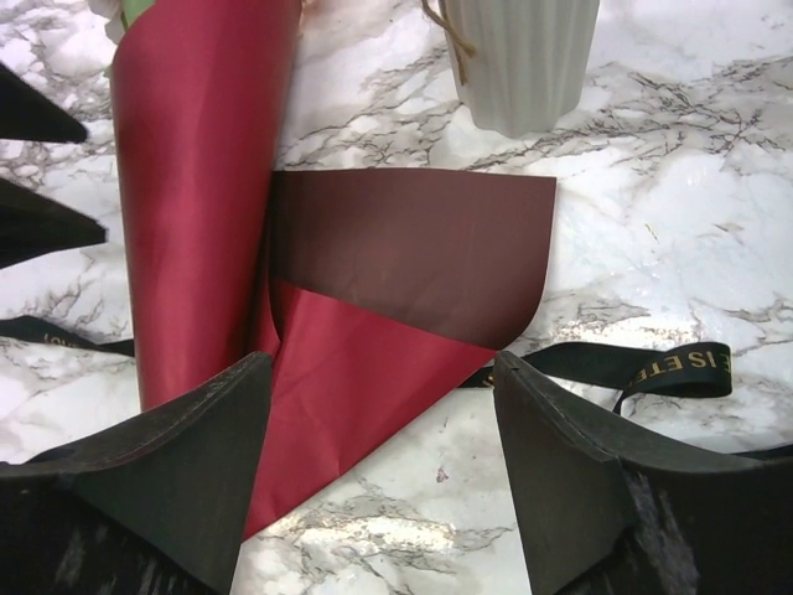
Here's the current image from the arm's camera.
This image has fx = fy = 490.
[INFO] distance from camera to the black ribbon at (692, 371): 23.8 cm
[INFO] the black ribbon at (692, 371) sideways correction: Right: 15.1 cm
